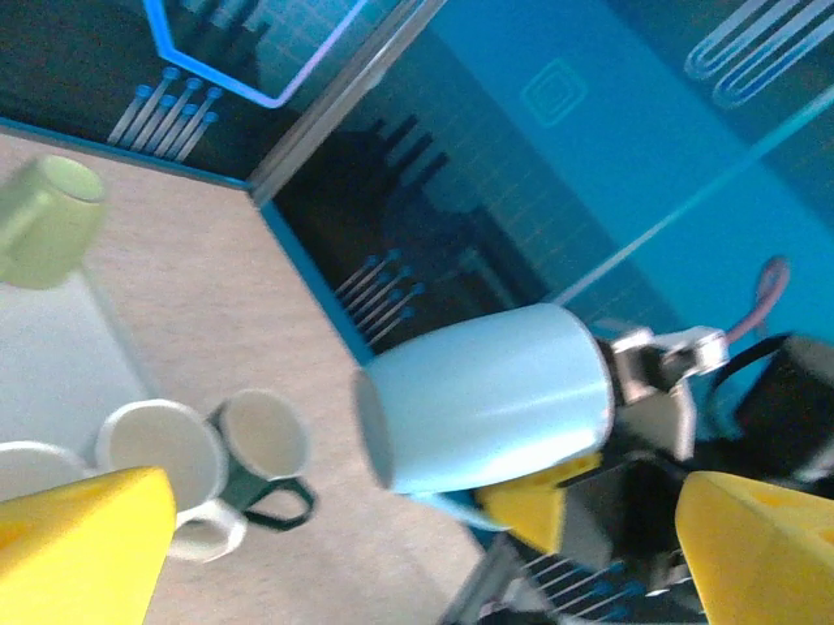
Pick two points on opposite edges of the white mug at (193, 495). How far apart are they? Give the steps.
Actual size ≈ 12.2 cm
Edge pixels: (122, 407), (235, 547)
Size in the image = √((235 - 122)² + (547 - 407)²) = 180 px
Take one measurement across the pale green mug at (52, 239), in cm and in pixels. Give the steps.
Actual size ≈ 11.8 cm
Edge pixels: (52, 155), (52, 285)
Size in the image = 285 - 155 = 130 px
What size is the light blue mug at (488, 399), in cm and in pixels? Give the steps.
Actual size ≈ 11.5 cm
Edge pixels: (363, 431), (607, 370)
Size in the image = √((607 - 363)² + (431 - 370)²) = 252 px
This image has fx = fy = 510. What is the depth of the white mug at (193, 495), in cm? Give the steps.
Distance from the camera = focal length × actual size / size in the image = 510 × 12.2 / 180 = 34.6 cm
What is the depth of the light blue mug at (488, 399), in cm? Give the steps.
Distance from the camera = focal length × actual size / size in the image = 510 × 11.5 / 252 = 23.3 cm
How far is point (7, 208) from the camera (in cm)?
39.8
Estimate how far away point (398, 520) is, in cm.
63.4
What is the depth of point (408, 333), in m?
0.845
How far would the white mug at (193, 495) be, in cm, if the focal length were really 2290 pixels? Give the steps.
Distance from the camera = focal length × actual size / size in the image = 2290 × 12.2 / 180 = 155.2 cm
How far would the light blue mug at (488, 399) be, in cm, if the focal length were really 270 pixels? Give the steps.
Distance from the camera = focal length × actual size / size in the image = 270 × 11.5 / 252 = 12.3 cm
